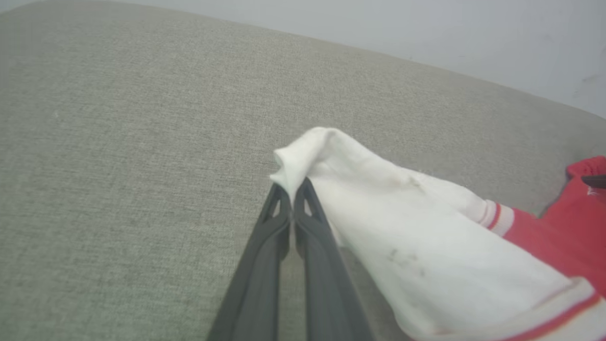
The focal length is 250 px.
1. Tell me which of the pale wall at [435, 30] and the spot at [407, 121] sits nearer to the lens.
The spot at [407, 121].
